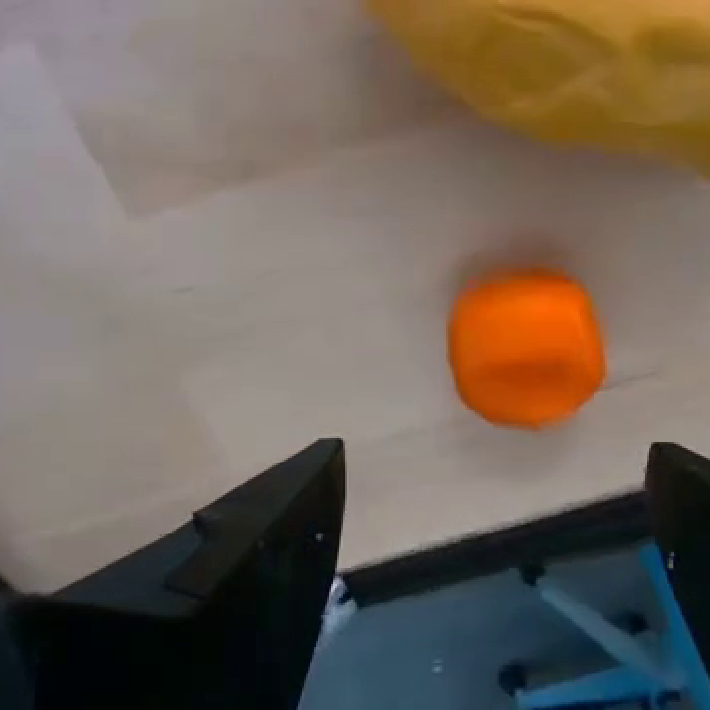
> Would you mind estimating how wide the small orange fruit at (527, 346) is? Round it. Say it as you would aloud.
Four centimetres.
